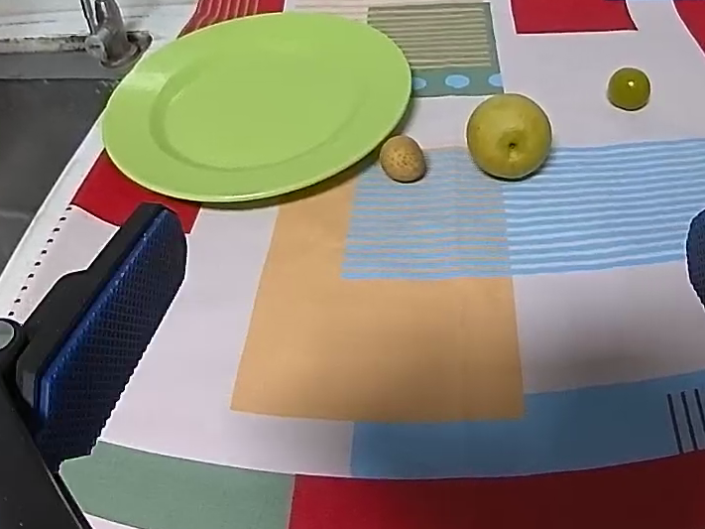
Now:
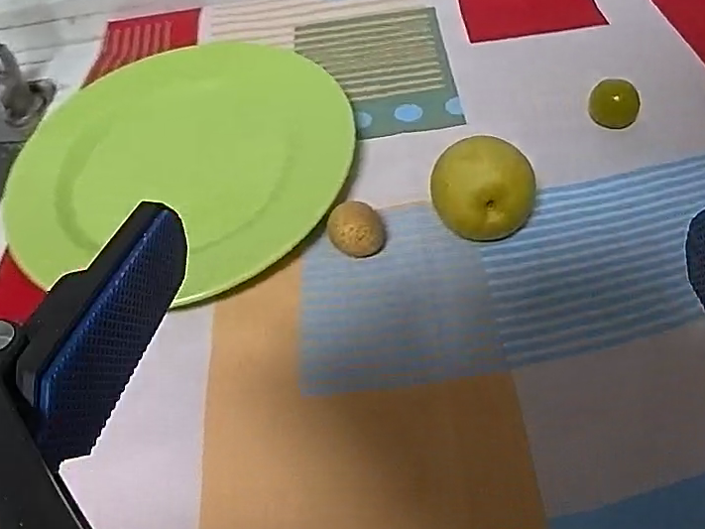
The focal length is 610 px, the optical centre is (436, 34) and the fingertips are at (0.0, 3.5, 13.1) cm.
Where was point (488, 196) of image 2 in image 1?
[511, 138]
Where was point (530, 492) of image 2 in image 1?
[513, 372]
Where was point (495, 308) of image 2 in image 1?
[507, 230]
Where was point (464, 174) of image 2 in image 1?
[494, 119]
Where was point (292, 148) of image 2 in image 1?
[356, 98]
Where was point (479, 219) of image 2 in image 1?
[502, 158]
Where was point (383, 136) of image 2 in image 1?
[434, 96]
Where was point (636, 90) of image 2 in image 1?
[648, 80]
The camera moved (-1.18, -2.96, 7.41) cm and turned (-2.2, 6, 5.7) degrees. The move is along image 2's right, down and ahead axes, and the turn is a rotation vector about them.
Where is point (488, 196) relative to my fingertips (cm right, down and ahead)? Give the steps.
Match in image 1: (511, 138)
Lens distortion: small
Corrected for the turn = (511, 138) rotated by (2.2, -6, -5.7) degrees = (455, 109)
Parallax in y = 109 - 196 = -87 px
Pixels from centre = 109 - 34 = 75 px
Depth = (focal length * move down - pixels from centre * move ahead) / parallax = (610 * (-2.96) - 75 * 7.41) / (-87) = (-1805.6 - 555.75) / (-87) = -2361.35 / (-87) = 27.1 cm
Right of the camera: about 2.4 cm
Down from the camera: about 7.4 cm
From the fingertips = (right, down, depth) - fingertips = (2.4, 7.4, 27.1) - (0.0, 3.5, 13.1) = (2.4, 3.9, 14.0) cm
If I closed now, would that point be between the fingertips? no
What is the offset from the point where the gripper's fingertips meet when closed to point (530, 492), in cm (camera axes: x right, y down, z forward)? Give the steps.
Match in image 1: (513, 372)
Lens distortion: too large to triangulate
Estimated depth: about 17.5 cm
Right of the camera: about 3.5 cm
Down from the camera: about 16.7 cm
From the fingertips = (right, down, depth) - fingertips = (3.5, 16.7, 17.5) - (0.0, 3.5, 13.1) = (3.5, 13.2, 4.4) cm
If I closed now, would that point be between the fingertips? no
